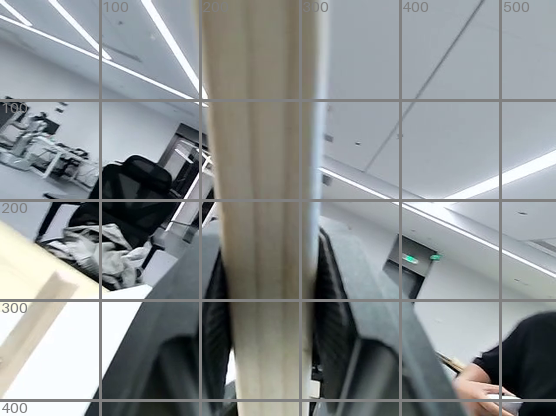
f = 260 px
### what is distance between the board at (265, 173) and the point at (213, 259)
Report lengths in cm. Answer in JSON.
{"answer_cm": 2.6}

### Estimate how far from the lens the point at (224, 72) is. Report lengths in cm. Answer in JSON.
{"answer_cm": 4.8}

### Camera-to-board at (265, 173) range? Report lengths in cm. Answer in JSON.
{"answer_cm": 5.7}

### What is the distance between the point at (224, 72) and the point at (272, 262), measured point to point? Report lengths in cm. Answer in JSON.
{"answer_cm": 4.2}

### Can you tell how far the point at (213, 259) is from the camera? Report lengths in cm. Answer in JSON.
{"answer_cm": 6.7}

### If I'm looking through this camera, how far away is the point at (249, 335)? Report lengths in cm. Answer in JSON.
{"answer_cm": 7.5}

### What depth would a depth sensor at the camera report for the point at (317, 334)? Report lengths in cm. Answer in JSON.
{"answer_cm": 7.4}

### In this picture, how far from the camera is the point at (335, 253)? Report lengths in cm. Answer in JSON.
{"answer_cm": 6.7}

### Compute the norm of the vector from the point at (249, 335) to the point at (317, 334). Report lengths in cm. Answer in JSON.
{"answer_cm": 1.9}

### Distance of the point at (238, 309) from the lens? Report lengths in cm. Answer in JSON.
{"answer_cm": 7.1}

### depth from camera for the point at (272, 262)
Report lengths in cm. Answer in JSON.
{"answer_cm": 6.4}

